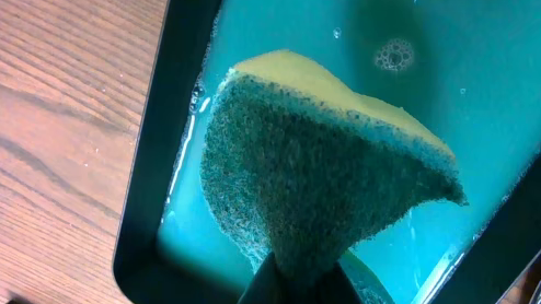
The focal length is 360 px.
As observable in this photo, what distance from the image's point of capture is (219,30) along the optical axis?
191 mm

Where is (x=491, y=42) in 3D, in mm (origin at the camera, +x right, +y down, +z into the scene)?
(101, -51, 154)

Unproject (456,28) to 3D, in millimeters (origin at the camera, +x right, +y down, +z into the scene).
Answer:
(86, -57, 156)

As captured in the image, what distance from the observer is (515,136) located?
0.164 metres

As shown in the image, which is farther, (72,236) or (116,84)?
(72,236)

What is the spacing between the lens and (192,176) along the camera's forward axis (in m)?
0.228

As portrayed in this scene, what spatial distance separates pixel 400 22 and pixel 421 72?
0.026m

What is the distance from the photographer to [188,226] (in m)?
0.242

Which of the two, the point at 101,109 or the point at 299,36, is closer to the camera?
the point at 299,36

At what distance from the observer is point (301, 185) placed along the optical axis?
7.9 centimetres

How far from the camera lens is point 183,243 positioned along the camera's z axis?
248mm

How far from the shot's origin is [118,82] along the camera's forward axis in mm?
225

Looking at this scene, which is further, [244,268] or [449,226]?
[244,268]

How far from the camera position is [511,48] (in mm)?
152

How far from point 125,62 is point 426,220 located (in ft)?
0.650

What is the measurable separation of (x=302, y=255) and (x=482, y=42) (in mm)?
139

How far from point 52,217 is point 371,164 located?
282 millimetres

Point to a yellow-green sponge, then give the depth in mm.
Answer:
(320, 168), 78 mm
